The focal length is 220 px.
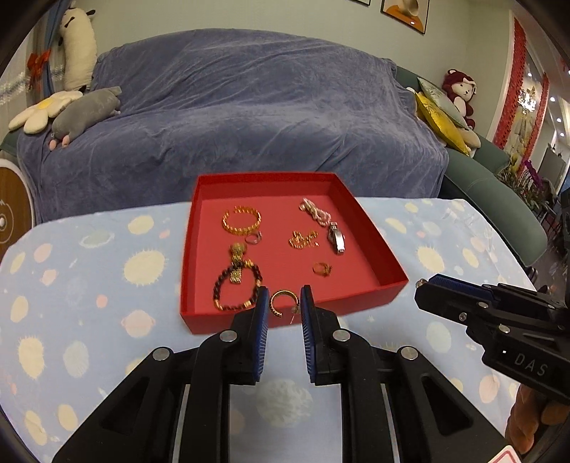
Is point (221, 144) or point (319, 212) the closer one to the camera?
point (319, 212)

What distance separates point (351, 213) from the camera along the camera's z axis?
0.341 m

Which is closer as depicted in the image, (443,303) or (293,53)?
(443,303)

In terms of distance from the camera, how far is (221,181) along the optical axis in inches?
13.67

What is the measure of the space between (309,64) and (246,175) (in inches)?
43.07

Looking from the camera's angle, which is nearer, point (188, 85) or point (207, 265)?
point (207, 265)

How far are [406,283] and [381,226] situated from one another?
0.556ft

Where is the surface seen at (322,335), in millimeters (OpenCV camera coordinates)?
(15, 41, 79)

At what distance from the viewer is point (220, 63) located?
859 millimetres

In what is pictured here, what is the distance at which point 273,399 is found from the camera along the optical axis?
16.0cm

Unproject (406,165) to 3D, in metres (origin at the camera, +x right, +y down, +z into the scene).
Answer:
(0.581, -0.321, 0.919)

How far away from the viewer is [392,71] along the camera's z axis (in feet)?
3.918

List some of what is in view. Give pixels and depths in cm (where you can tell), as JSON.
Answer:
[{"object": "blue-grey cover", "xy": [250, 117], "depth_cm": 76.6}, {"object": "silver watch", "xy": [337, 239], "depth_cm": 30.6}, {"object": "gold bracelet", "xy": [242, 220]}, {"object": "pink chain", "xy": [316, 210]}, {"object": "red tray", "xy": [389, 296], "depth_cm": 23.1}, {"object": "gold hoop earring", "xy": [282, 303]}]

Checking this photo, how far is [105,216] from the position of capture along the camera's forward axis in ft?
0.997

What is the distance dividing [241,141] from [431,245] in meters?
0.666

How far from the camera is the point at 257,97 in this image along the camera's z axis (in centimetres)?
94.5

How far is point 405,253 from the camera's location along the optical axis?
328 millimetres

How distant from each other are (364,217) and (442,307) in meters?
0.214
